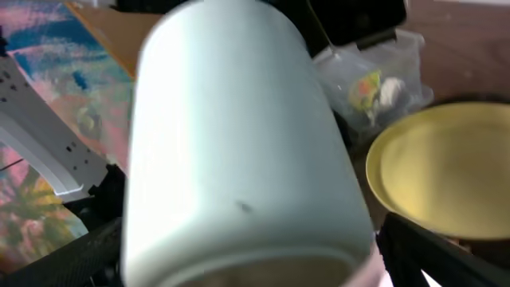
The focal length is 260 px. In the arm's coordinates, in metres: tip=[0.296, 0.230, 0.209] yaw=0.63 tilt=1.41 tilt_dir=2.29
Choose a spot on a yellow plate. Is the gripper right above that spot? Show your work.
Yellow plate: pixel (438, 159)
Going straight down, the gripper lands at: (252, 237)
Gap right in the picture ≈ 0.142 m
Gap up in the picture ≈ 0.188 m
Picture right, in the arm's axes = (cos(yaw), sin(yaw)) = (cos(0.63), sin(0.63)) = (0.808, 0.589)
Picture up, in the arm's axes = (-sin(yaw), cos(yaw)) = (-0.589, 0.808)
Move = gap right * picture right + gap up * picture up = 0.142 * (0.808, 0.589) + 0.188 * (-0.589, 0.808) = (0.004, 0.236) m
New position = tip + move = (0.296, 0.230) + (0.004, 0.236) = (0.300, 0.466) m
Length of the move = sqrt(0.004^2 + 0.236^2) = 0.236 m
Lined up (within 0.02 m)? 0.236 >= 0.02, so no
